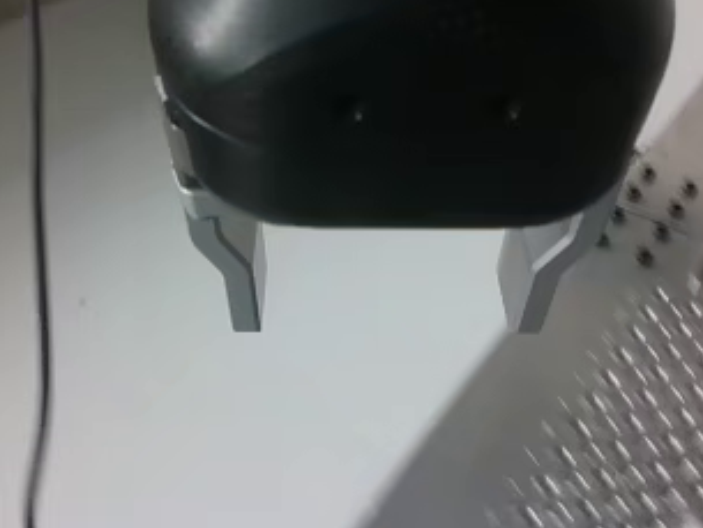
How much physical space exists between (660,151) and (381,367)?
30.5 centimetres

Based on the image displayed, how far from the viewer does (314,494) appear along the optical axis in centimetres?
33.9

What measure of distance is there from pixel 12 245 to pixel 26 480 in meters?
0.188

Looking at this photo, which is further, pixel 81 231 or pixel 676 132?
pixel 676 132

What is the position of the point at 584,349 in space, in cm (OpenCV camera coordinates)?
(13.3, 4.9, 40.5)

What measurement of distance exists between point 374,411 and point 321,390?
3.2 cm

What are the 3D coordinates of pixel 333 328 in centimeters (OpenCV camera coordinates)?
(-1.1, 3.9, 41.8)

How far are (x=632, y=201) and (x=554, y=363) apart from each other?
16.9 cm

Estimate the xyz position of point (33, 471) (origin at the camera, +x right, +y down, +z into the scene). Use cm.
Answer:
(-16.1, 10.5, 35.0)

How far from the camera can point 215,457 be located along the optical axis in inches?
13.92

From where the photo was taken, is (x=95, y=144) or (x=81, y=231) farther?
(x=95, y=144)

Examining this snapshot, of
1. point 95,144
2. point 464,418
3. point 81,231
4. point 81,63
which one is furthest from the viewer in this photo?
point 81,63

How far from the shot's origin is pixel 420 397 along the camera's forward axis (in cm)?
38.2

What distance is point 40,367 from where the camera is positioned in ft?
1.300

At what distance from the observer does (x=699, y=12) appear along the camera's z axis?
73.9 cm

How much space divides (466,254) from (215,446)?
0.211 meters

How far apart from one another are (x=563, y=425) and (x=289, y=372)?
5.90 inches

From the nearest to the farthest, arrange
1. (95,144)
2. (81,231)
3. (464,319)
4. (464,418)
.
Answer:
(464,418), (464,319), (81,231), (95,144)

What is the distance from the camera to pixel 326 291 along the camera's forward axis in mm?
440

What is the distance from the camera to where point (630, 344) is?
0.408m

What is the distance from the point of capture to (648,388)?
38.5 cm

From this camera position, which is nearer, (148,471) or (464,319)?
(148,471)

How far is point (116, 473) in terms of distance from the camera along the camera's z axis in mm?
347
